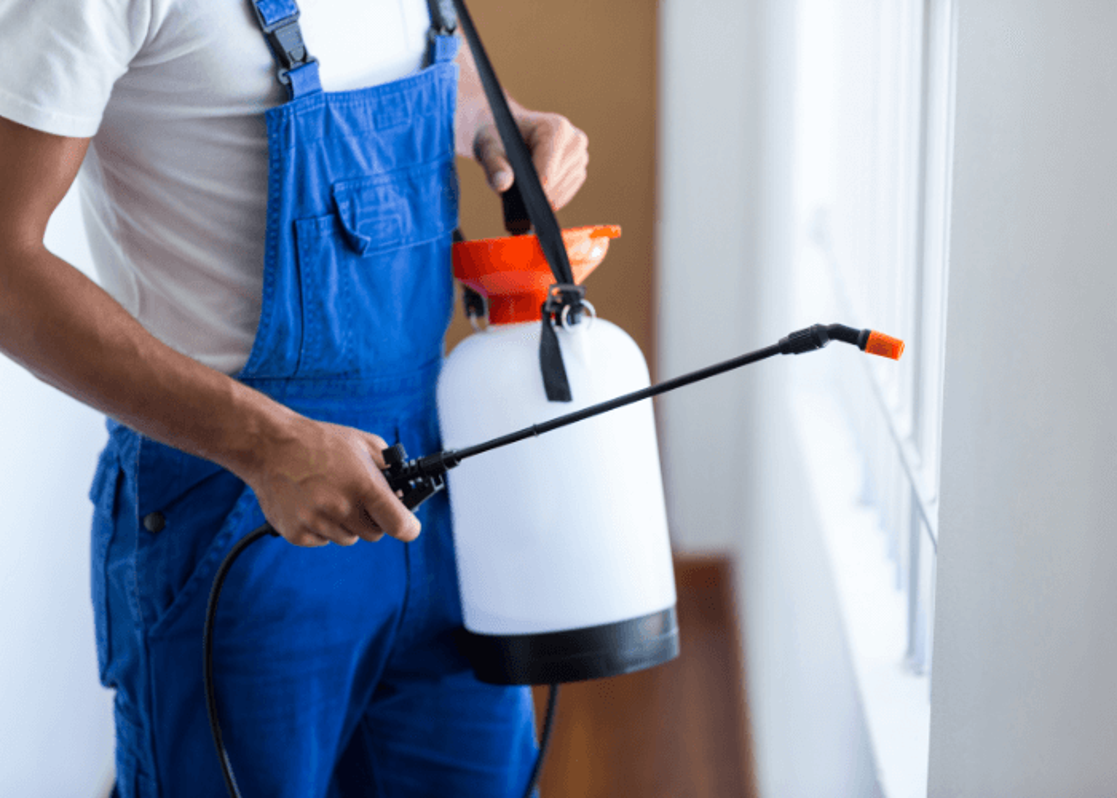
Compute the real length of the white sprayer tank. (in m) A rough figure will do. Reply in plain English.
The longest visible dimension of the white sprayer tank is 0.4m.
Ignore everything else; how wide is the white sprayer tank? (in m) A rough figure will do. Reply in plain English.
In reality, the white sprayer tank is 0.2m wide.
Would the overall chest pocket at pixel (378, 272) make it through a 0.27m-wide passage?
yes
